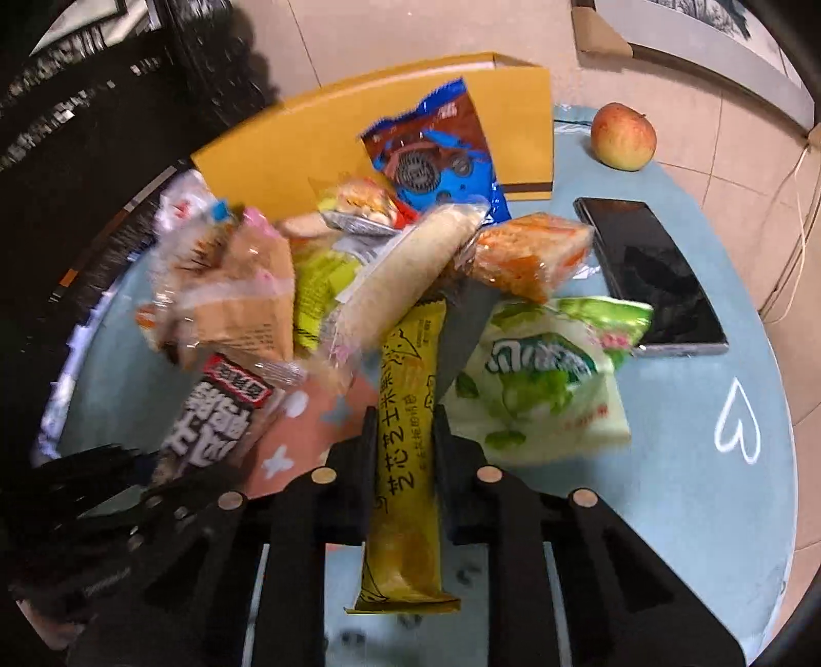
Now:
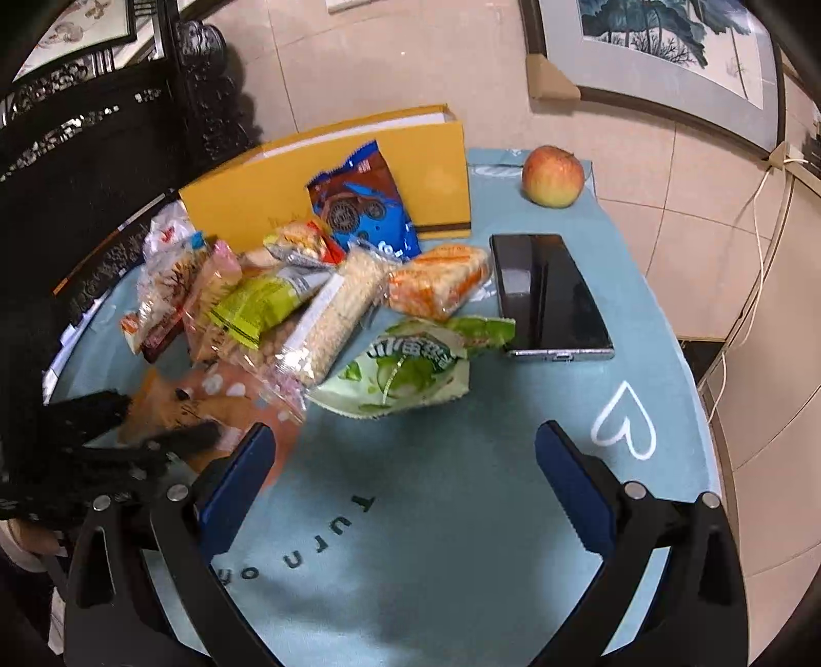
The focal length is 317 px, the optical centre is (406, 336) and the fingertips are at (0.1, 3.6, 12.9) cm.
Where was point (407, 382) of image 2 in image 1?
[539, 401]
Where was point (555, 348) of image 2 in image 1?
[680, 342]
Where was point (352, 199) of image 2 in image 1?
[431, 150]
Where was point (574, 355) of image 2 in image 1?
[697, 350]
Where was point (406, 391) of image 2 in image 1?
[539, 413]
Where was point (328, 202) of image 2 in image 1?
[397, 155]
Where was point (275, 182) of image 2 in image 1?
[317, 135]
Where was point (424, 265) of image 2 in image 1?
[522, 230]
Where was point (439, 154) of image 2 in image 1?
[525, 101]
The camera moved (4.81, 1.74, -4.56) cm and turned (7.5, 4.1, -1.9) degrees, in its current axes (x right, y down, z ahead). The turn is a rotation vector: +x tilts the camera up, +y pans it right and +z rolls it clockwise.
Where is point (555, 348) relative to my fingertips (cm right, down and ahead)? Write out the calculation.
Same point in image 1: (680, 342)
Lens distortion: too large to triangulate
Depth by eye ≈ 17.9 cm
Right of the camera ≈ 9.1 cm
Down from the camera ≈ 0.8 cm
From the fingertips = (right, down, depth) − fingertips = (9.1, 0.8, 17.9) − (0.1, 3.6, 12.9) = (9.0, -2.8, 5.0) cm
Is that point where the fingertips would close? no
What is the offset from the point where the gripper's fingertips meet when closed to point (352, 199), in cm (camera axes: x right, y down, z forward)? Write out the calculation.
Same point in image 1: (431, 150)
Lens distortion: too large to triangulate
Depth by eye ≈ 23.0 cm
Right of the camera ≈ -4.3 cm
Down from the camera ≈ -10.8 cm
From the fingertips = (right, down, depth) − fingertips = (-4.3, -10.8, 23.0) − (0.1, 3.6, 12.9) = (-4.4, -14.4, 10.1) cm
Is that point where the fingertips would close? no
